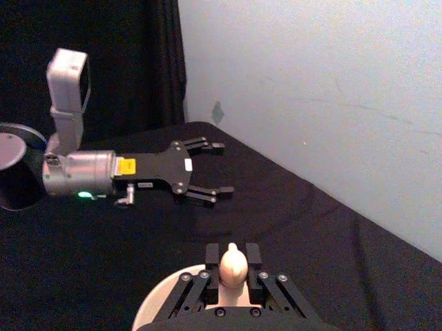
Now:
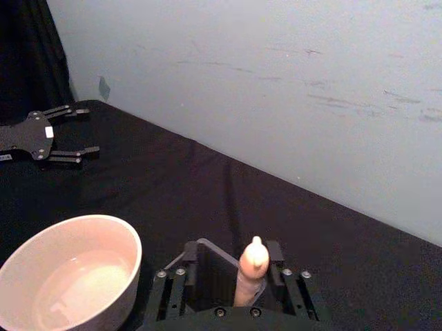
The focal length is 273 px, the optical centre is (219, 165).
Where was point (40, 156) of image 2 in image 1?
[179, 190]
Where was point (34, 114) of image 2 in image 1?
[176, 144]
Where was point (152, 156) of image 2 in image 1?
[265, 194]
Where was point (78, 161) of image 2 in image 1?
[213, 200]
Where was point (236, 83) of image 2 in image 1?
[384, 132]
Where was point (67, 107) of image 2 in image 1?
[204, 139]
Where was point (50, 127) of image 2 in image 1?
[189, 160]
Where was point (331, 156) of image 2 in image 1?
out of view
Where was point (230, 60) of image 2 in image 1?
[382, 105]
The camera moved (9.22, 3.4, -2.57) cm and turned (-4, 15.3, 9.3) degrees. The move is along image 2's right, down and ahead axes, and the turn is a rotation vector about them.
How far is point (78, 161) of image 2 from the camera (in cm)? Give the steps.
Same point in image 1: (213, 200)
Lens distortion: small
Corrected for the turn = (213, 200) rotated by (4, -15.3, -9.3) degrees = (143, 188)
Parallax in x = 143 − 78 = 65 px
Pixels from centre = 143 − 219 = -76 px
Depth = (focal length × move right − pixels from centre × move ahead) ÷ parallax = (273 × 9.22 − (-76) × (-2.57)) ÷ 65 = (2517.06 − 195.32) ÷ 65 = 2321.74 ÷ 65 = 35.7 cm
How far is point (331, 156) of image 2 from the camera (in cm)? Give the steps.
Same point in image 1: out of view, so can't triangulate
Estimated depth ≈ 42.3 cm
